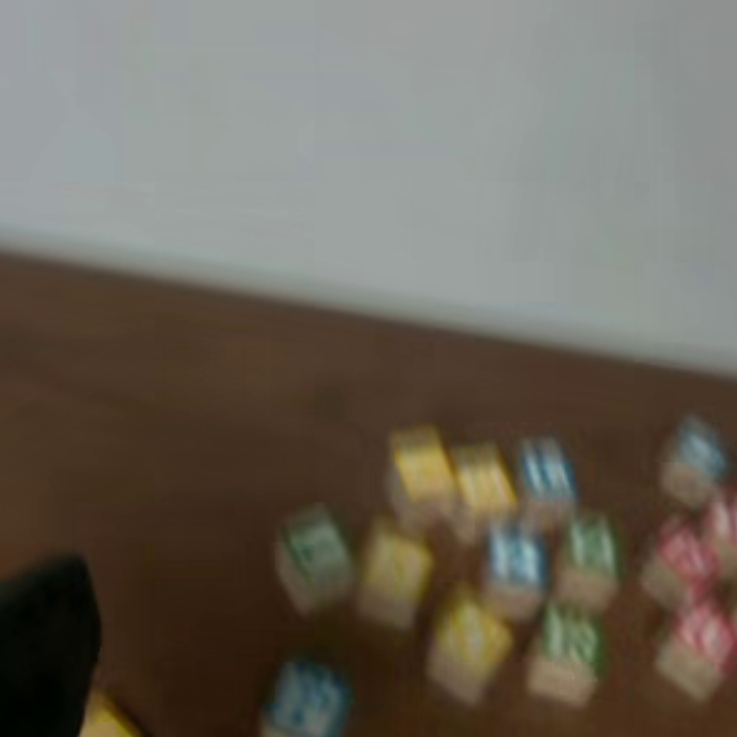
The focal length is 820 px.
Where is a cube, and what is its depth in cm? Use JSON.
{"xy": [565, 648], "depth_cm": 40.9}
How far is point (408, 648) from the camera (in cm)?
42.1
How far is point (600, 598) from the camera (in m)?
0.462
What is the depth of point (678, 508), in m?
0.542
